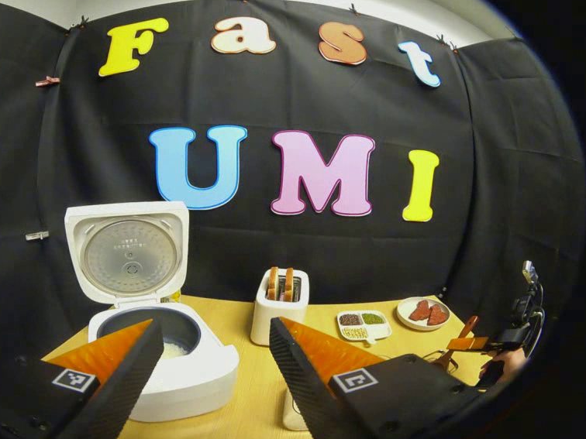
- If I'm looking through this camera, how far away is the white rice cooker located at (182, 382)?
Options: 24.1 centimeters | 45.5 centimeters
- 24.1 centimeters
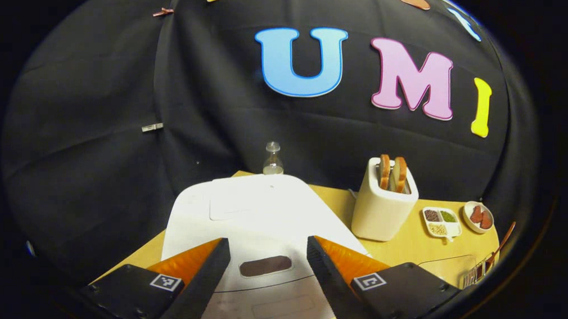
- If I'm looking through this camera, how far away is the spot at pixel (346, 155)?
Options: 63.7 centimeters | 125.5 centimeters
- 63.7 centimeters
